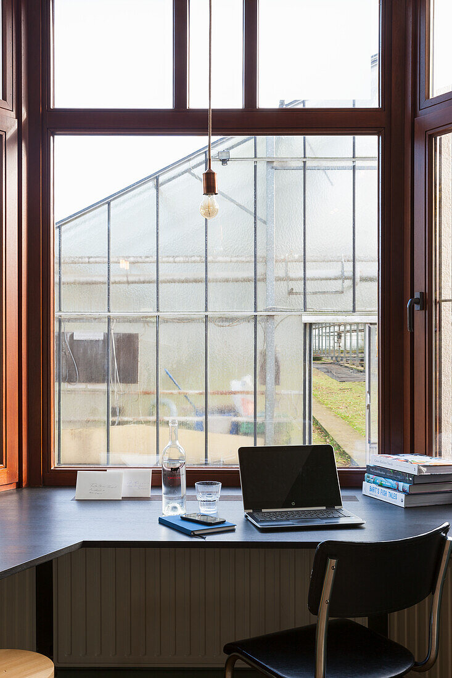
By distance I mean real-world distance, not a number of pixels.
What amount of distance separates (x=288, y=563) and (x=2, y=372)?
131 cm

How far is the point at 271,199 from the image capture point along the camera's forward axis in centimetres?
248

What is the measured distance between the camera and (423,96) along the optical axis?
224cm

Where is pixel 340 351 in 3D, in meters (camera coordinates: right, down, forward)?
(0.48, 0.05, 2.43)

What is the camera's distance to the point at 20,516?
1834 millimetres

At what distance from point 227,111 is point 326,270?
0.76m

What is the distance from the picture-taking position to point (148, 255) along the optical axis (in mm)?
2465

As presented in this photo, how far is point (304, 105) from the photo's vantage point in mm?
2381

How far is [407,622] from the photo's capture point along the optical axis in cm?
216

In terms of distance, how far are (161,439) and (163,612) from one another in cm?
66

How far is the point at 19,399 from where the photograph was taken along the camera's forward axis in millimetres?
2287

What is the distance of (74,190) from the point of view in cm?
239

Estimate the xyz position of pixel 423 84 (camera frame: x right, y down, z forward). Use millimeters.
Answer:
(762, -983, 2246)

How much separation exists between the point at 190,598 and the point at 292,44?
225 centimetres

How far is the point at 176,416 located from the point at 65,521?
2.47ft

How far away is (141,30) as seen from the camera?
2.38m

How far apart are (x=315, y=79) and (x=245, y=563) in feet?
6.41

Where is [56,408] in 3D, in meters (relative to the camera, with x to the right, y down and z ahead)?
(-0.70, 0.29, 2.40)
